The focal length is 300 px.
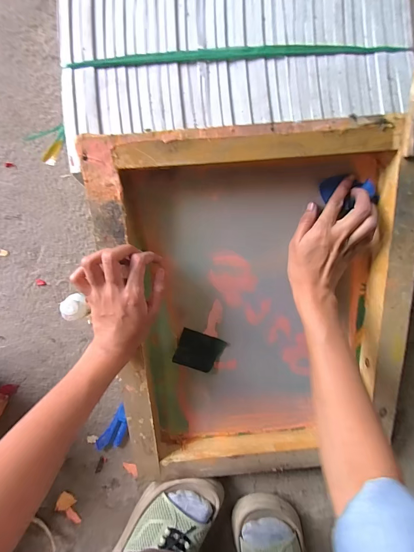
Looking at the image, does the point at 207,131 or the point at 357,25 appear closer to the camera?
the point at 207,131

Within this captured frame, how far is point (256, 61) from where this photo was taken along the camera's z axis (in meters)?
0.366

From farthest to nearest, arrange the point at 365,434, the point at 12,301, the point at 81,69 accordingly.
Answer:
the point at 12,301, the point at 81,69, the point at 365,434

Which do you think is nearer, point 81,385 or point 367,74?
point 81,385

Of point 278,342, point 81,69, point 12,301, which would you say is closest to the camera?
point 81,69

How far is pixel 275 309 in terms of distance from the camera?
0.416 metres

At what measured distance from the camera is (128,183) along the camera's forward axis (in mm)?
351

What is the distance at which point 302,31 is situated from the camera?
1.216ft

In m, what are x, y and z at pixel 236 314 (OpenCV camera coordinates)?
(0.041, 0.053, 0.416)

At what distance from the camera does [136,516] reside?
467 mm

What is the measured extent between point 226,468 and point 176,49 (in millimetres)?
567

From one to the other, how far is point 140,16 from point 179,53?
64mm

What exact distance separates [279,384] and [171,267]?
0.241m

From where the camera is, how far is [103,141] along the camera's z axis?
0.312m

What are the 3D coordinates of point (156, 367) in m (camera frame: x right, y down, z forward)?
(-0.071, 0.131, 0.433)

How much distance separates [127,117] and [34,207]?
233 mm

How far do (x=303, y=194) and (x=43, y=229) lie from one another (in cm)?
39.6

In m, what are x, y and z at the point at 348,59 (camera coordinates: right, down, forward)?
(0.176, -0.269, 0.375)

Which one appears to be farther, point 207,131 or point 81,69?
point 81,69

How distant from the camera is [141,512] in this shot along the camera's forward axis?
462 mm

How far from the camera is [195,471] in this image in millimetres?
456

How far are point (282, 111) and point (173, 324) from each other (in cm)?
30.5

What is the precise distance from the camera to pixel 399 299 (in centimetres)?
38.4
